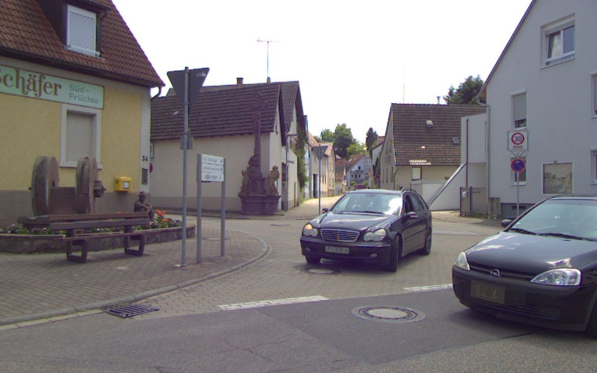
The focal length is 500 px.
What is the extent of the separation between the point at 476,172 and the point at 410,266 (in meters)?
30.0

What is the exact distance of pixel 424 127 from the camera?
47384 millimetres

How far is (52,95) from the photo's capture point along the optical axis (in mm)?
14529

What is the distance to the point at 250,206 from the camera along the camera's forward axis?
24.3 m

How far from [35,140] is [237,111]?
13732 millimetres

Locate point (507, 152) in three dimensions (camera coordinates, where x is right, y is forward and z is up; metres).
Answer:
(10.38, 25.41, 1.62)

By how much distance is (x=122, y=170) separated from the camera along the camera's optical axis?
653 inches

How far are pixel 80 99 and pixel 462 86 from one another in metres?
55.9

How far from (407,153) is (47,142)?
35.0 metres

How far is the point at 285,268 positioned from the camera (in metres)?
8.39

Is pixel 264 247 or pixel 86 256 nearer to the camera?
pixel 86 256

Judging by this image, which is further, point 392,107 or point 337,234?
point 392,107

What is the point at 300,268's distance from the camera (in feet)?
28.1

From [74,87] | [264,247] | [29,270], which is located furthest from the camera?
[74,87]

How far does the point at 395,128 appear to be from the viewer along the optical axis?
155 ft

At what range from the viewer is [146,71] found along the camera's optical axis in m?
17.1

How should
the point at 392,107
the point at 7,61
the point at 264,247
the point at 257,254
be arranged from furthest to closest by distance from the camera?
the point at 392,107 > the point at 7,61 > the point at 264,247 > the point at 257,254

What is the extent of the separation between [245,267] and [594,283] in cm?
498

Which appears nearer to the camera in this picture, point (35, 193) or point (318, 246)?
point (318, 246)

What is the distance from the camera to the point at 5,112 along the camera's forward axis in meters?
13.4

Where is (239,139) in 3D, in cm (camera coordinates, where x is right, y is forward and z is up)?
(-308, 2586, 234)

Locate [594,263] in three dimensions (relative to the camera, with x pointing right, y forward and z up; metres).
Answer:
(3.03, 5.28, -0.76)

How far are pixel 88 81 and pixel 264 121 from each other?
35.9ft
